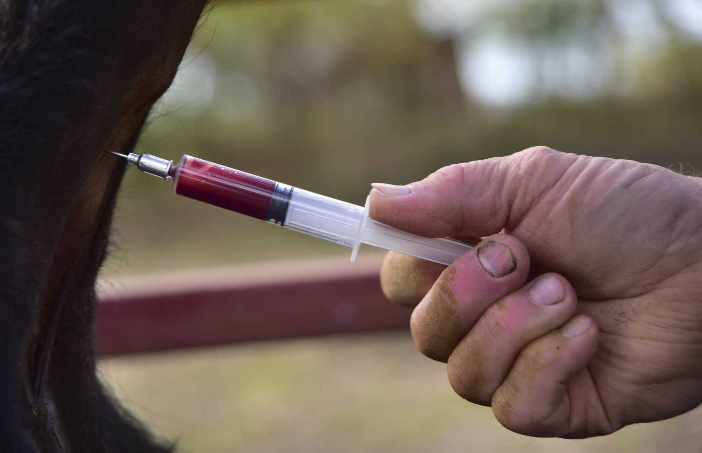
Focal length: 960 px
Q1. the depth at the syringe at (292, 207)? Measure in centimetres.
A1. 35.3

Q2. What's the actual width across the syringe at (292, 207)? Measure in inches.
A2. 0.6

